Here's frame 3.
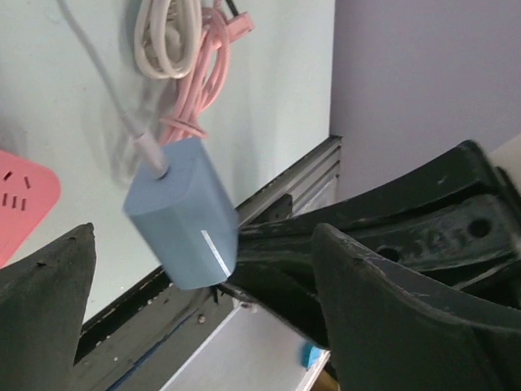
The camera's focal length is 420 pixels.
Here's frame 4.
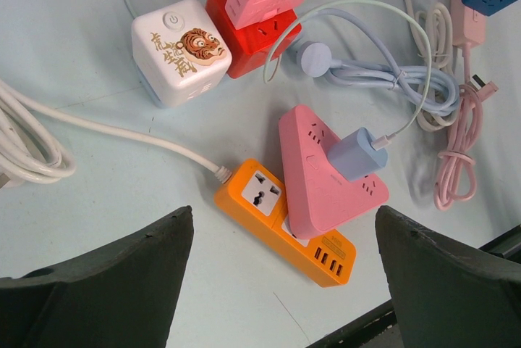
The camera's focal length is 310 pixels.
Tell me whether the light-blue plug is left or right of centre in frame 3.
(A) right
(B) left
(B)
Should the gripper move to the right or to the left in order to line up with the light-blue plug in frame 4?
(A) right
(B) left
(A)
